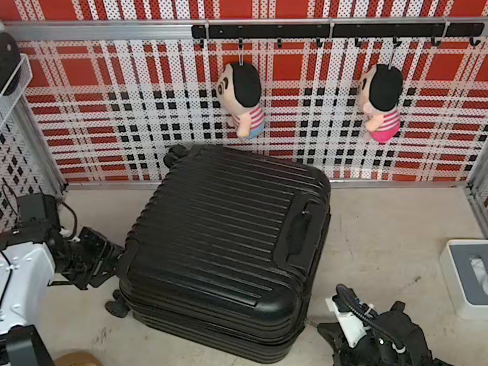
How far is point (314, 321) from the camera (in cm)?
84.0
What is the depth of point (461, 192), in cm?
124.2
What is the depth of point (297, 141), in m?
1.202
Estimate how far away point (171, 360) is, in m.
0.914
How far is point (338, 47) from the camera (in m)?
0.981
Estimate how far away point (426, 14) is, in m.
0.915
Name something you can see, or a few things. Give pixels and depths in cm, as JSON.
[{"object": "white grey tissue box", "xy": [480, 283], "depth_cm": 97.0}]
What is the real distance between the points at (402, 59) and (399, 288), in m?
0.526
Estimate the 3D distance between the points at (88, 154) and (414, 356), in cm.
97.3
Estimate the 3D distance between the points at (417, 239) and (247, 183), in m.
0.475
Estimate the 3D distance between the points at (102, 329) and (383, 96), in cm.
80.3
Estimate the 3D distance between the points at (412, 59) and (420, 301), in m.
0.551
